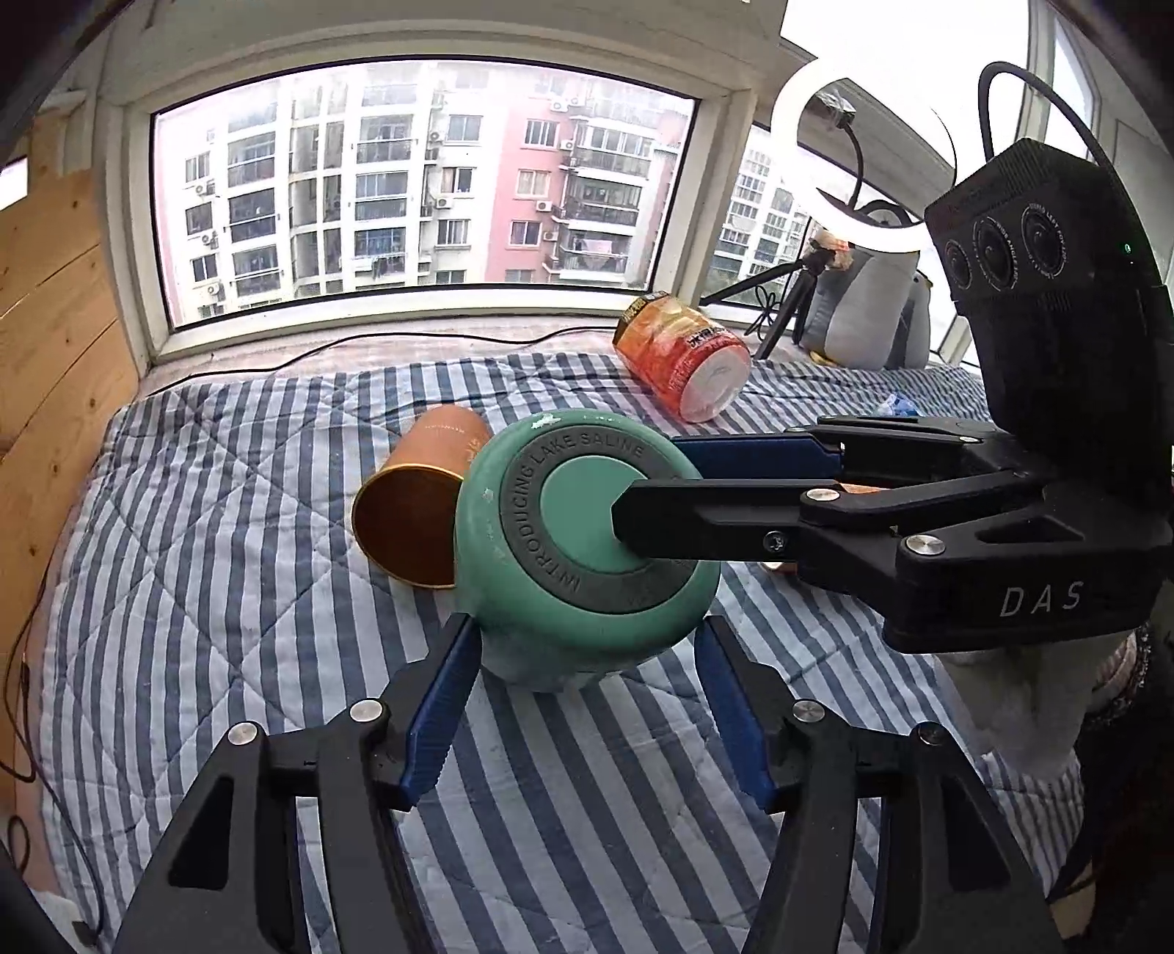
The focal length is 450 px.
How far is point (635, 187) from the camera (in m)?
0.457
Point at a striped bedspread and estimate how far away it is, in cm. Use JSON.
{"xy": [219, 587], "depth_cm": 18.3}
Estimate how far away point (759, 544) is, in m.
0.089
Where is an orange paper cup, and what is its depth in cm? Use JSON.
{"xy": [419, 507], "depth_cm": 21.8}
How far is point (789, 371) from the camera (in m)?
0.496
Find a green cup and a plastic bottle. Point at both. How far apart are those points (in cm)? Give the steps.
Green cup: pixel (571, 587), depth ≈ 10.1 cm
Plastic bottle: pixel (683, 351), depth ≈ 33.0 cm
Difference across the image ≈ 15.4 cm
Depth difference = 33.0 - 10.1 = 22.9 cm
Total distance = sqrt(difference across the image^2 + depth difference^2) = sqrt(15.4^2 + 22.9^2) = 27.6 cm
